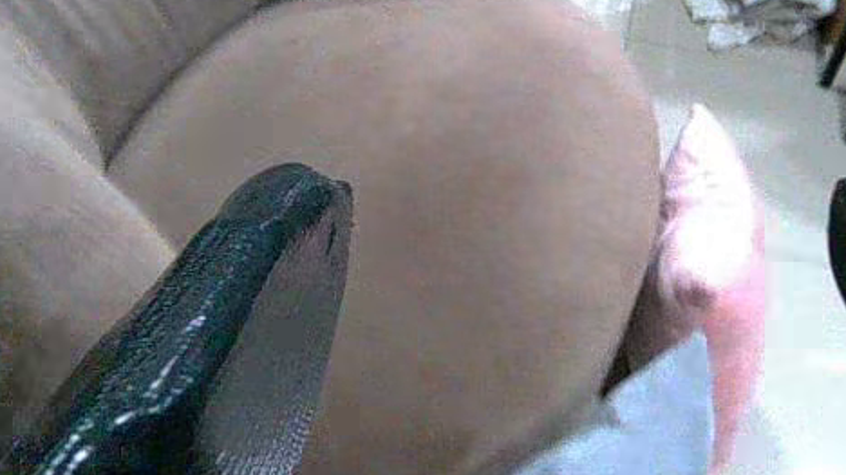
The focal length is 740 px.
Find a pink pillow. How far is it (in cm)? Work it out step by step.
Position in the image: (704, 286)
Edges: (647, 275), (766, 302)
Size in the image = sqrt((766 - 647)^2 + (302 - 275)^2) = 122 px
Actual size ≈ 11.1 cm
Distance = focal length * actual size / size in the image = 740 * 11.1 / 122 = 67.3 cm
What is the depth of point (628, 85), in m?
0.780
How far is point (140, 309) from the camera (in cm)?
6.5
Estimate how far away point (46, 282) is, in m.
0.332
